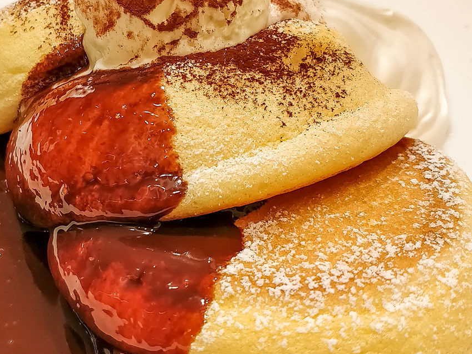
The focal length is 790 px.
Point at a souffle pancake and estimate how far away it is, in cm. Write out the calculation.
Location: (202, 131)
Endpoints: (8, 170), (407, 93)
Span in the image = √((407 - 8)² + (170 - 93)²) = 406 px
Actual span ≈ 10.7 cm
Depth = focal length × actual span / span in the image = 790 × 10.7 / 406 = 20.8 cm
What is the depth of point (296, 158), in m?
0.205
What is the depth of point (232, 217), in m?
0.213
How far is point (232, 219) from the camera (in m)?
0.212
